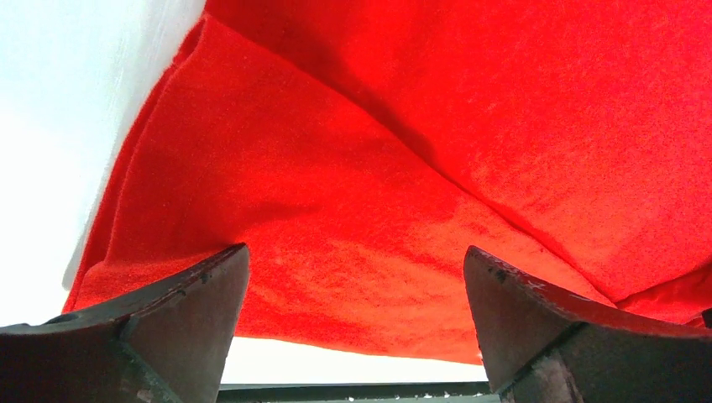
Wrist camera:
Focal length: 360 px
Distance from camera to the spot at <97, 323>: does it exceed 40 millimetres? Return a boolean.

true

Distance from camera to the spot at <154, 110>: does it exceed 240 millimetres? Return a boolean.

false

Distance from camera to the spot at <462, 352>: does it exceed 150 millimetres? Return a boolean.

true

Distance from camera to the spot at <234, 266>: does it exceed 300 millimetres? Return a boolean.

false

Distance from camera to the spot at <112, 323>: does it exceed 30 millimetres? Return a boolean.

true

Distance from camera to the spot at <9, 275>: does it exceed 50 millimetres? Return a boolean.

true

At what distance from the camera does the spot at <576, 65> appear, in millimetres?

approx. 139 millimetres

